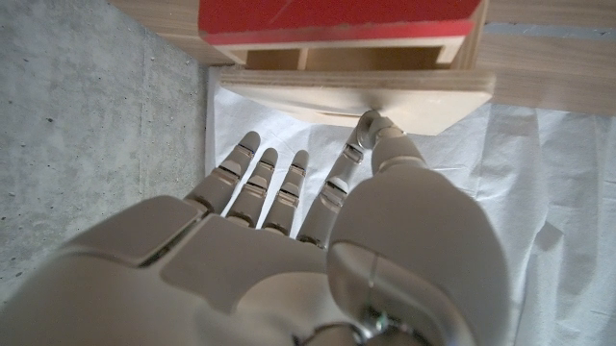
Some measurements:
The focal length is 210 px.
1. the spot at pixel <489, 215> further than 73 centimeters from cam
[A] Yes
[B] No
B
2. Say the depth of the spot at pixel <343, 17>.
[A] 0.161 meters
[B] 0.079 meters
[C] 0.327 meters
B
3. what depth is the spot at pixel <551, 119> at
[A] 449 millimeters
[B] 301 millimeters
A
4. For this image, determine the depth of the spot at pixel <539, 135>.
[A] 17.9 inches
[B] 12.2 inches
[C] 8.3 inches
A
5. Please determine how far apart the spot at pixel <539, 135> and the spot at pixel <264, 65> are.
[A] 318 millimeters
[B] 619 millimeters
B
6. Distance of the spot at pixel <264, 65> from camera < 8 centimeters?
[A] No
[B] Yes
A
